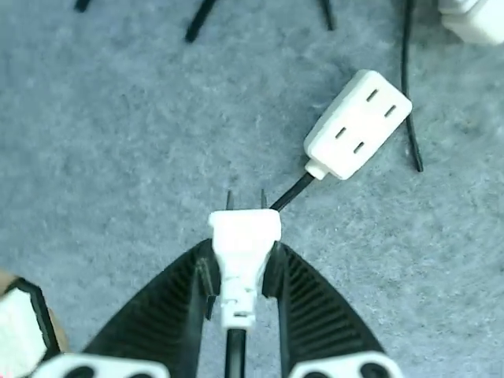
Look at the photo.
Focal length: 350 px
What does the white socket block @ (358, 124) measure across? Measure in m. Roughly 0.031 m.
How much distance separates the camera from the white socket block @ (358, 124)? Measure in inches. Roughly 6.5 in.
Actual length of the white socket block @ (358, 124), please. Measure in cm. Roughly 5.5 cm.
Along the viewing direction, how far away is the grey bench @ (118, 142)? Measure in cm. Roughly 19.3 cm.
